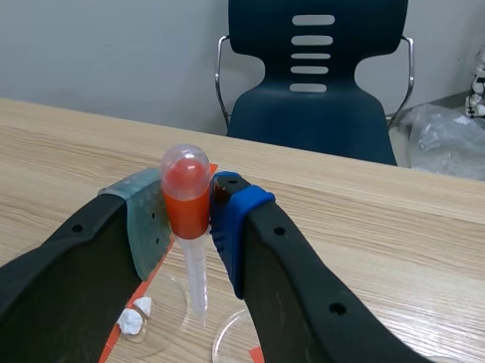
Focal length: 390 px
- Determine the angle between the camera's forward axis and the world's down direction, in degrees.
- 45°
